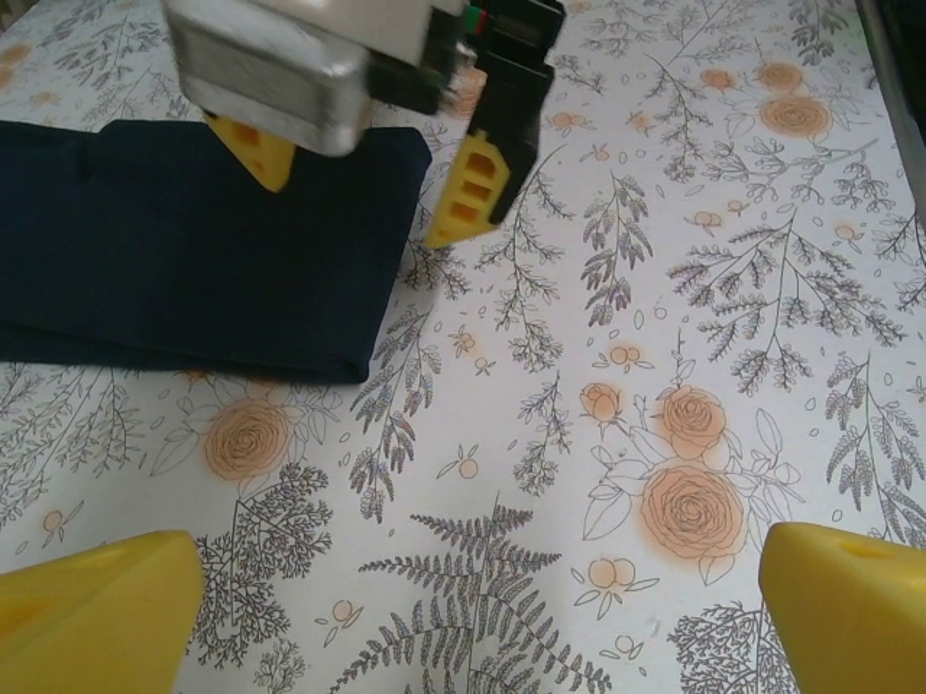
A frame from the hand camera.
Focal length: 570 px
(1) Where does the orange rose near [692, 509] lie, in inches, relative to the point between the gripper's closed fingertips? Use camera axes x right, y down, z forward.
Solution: (3.4, 1.1, 5.0)
